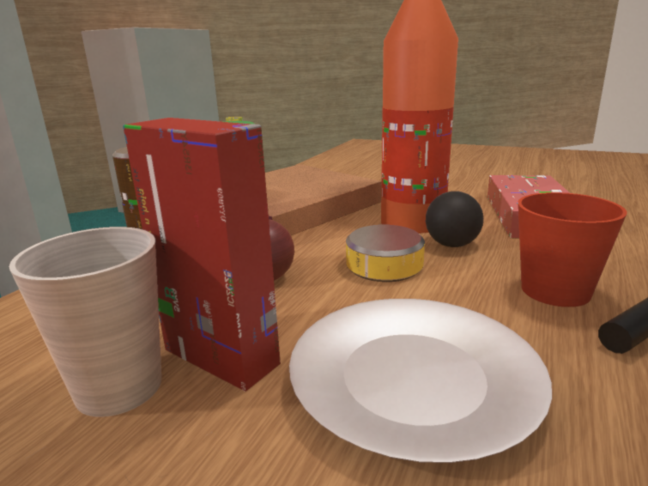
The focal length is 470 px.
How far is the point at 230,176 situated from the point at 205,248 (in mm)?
55

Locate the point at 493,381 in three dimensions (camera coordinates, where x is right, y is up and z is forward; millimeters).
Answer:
(119, -97, 327)

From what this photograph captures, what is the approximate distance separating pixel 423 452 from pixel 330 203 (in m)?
0.429

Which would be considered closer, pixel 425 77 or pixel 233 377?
pixel 233 377

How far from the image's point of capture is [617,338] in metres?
0.356

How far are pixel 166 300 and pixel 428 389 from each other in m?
0.203

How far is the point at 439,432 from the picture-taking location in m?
0.283

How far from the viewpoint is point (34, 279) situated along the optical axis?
0.865 feet

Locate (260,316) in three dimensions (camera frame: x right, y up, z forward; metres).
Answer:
(-0.045, -0.052, 0.330)

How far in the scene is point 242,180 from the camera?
0.289m

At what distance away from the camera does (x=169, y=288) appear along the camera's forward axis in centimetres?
34.9

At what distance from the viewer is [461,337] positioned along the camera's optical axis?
1.229ft

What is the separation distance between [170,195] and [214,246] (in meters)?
0.047

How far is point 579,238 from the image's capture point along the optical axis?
1.281ft

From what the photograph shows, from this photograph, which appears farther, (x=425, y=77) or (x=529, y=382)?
(x=425, y=77)

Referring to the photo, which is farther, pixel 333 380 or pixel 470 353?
pixel 470 353

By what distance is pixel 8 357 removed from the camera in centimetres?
38.2
